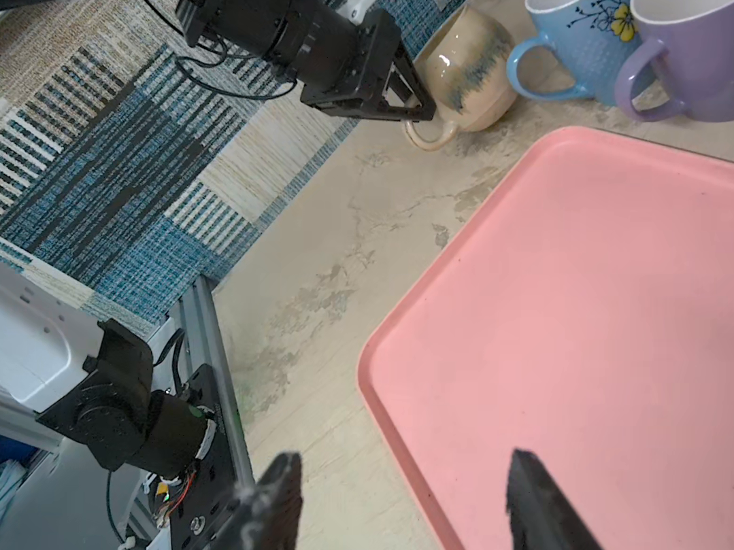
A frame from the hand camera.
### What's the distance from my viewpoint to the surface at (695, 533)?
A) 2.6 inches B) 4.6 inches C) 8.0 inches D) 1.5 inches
C) 8.0 inches

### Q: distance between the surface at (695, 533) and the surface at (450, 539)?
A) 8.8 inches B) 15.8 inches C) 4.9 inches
C) 4.9 inches

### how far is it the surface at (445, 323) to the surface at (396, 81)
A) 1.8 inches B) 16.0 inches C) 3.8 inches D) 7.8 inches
D) 7.8 inches

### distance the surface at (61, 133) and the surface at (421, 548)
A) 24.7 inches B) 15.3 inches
A) 24.7 inches

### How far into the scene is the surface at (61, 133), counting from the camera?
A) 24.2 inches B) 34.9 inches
A) 24.2 inches

